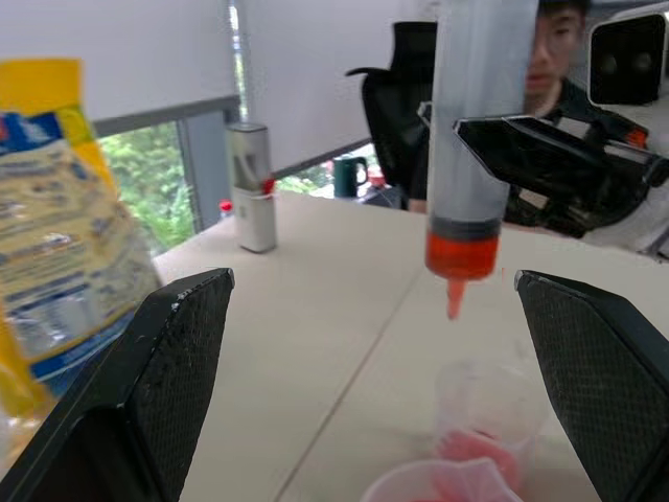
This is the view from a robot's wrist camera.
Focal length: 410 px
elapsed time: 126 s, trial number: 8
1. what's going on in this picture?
a robot gripper holds a big syringe with some red liquid above clear cups on a pale table, with a yellow bag on the left and a person sitting in the background.
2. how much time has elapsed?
126 seconds have elapsed.
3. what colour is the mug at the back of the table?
dark green
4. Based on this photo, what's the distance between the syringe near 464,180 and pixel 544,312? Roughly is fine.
Around 11 cm.
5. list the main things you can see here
syringe, plastic cups, yellow bag, mug, table, chair, person, robot grippers
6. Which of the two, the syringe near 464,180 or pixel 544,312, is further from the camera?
The syringe near 464,180.
